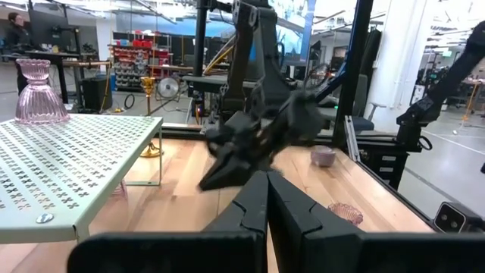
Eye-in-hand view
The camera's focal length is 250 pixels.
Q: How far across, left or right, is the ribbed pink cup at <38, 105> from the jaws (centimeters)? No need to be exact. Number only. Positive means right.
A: -28
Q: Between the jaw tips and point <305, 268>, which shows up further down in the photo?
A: Point <305, 268>
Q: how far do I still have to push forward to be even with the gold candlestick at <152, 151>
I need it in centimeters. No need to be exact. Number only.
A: 35
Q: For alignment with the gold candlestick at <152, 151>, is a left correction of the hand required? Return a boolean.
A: True
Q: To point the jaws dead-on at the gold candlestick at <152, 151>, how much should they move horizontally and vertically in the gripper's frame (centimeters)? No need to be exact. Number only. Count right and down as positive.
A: -19, 13
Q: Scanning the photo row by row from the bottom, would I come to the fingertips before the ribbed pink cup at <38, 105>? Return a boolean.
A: True
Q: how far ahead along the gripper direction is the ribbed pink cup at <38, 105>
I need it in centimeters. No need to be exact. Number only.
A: 21
